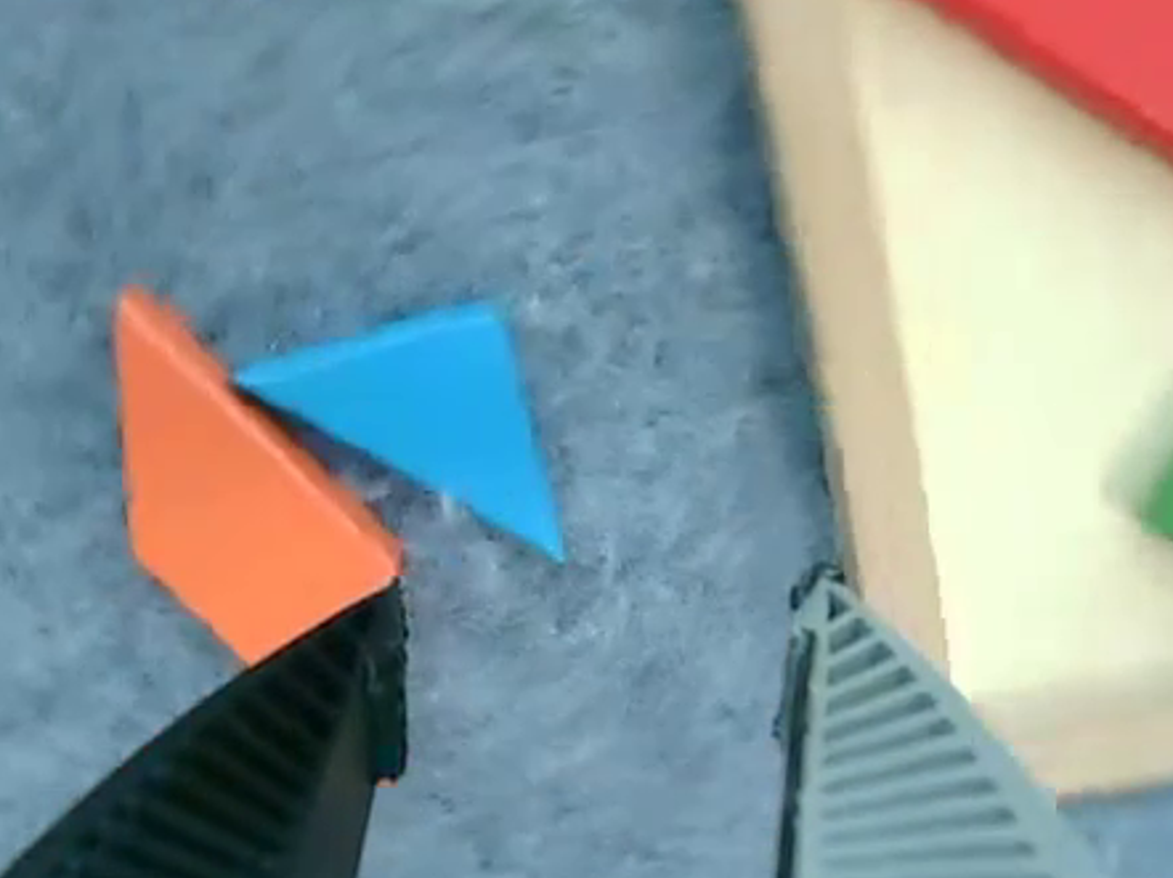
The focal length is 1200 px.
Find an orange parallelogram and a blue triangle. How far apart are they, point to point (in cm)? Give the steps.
Orange parallelogram: at (234, 486), depth ≈ 15.4 cm
Blue triangle: at (423, 409), depth ≈ 15.2 cm
Gap in the image plane ≈ 2.6 cm
Depth gap = 15.4 - 15.2 = 0.2 cm
Straight-line distance = √(gap in the image plane² + depth gap²) = √(2.6² + 0.2²) = 2.6 cm
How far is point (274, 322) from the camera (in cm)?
15.7
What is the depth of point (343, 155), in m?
0.151
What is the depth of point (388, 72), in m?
0.148
